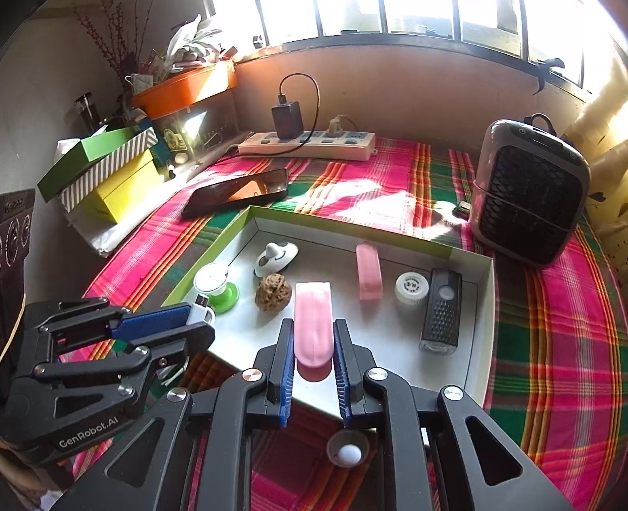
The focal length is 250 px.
Prompt: does the camera sit more than 30 cm from the spot at <272, 262>
Response: no

Prompt: Work out how far the spot at <191, 427> is from the spot at <110, 360>.
Response: about 6.1 cm

Prompt: Which one is closer to the lens, the spot at <439, 73> or the spot at <191, 427>, in this image?
Response: the spot at <191, 427>

Prompt: Calculate the distance from the spot at <110, 366> to the spot at <237, 208>.
Response: about 27.2 cm

Prompt: I'm trying to tell which is farther from the camera, the spot at <291, 375> or the spot at <237, 208>.
Response: the spot at <237, 208>

Prompt: Distance of the spot at <110, 366> from the lens?
Response: about 7.6 cm

Prompt: Report the depth value at the spot at <110, 360>.
Response: about 8.0 cm

